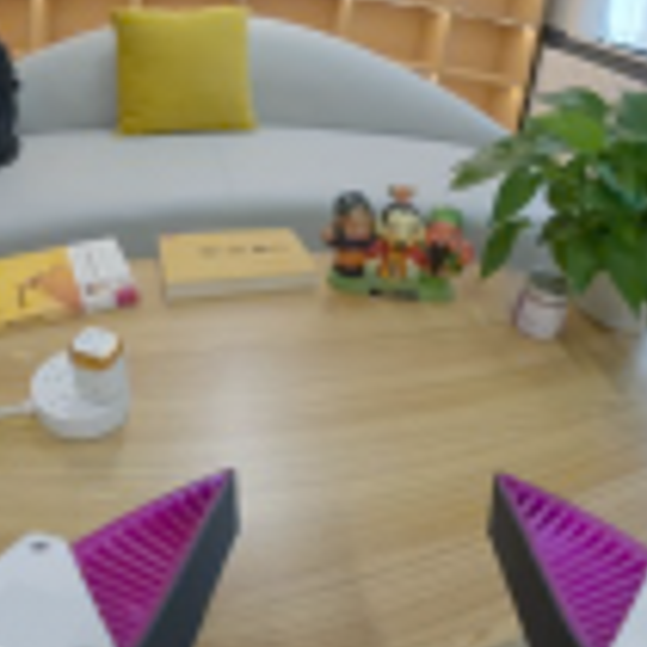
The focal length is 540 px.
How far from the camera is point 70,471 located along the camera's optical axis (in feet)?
1.391

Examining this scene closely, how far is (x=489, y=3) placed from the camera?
9.032 feet

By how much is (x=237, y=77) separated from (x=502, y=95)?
232.6 centimetres

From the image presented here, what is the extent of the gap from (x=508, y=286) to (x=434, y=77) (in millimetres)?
2543

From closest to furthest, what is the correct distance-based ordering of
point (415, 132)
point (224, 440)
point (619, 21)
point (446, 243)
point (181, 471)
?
point (181, 471) < point (224, 440) < point (446, 243) < point (415, 132) < point (619, 21)

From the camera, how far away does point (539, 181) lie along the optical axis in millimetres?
588

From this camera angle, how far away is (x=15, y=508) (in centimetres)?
37.8

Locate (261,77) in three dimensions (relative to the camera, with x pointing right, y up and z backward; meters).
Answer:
(-0.190, 0.709, -1.445)

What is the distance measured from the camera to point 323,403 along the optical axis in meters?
0.540

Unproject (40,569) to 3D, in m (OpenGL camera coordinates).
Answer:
(-0.060, -0.052, -0.092)

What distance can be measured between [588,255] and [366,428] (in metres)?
0.339

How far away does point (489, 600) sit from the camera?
0.367 metres

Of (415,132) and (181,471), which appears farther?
(415,132)

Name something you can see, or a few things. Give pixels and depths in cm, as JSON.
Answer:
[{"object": "saucer", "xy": [77, 385], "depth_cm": 45.4}, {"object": "yellow cushion", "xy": [187, 70], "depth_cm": 129.5}, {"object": "potted green plant", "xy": [637, 224], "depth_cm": 53.6}, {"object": "round wooden table", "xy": [329, 422], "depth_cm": 52.0}]

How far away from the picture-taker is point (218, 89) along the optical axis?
1.344 m

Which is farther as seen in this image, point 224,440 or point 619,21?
point 619,21

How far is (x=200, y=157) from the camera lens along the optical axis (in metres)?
1.224

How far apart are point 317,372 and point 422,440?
0.445 feet
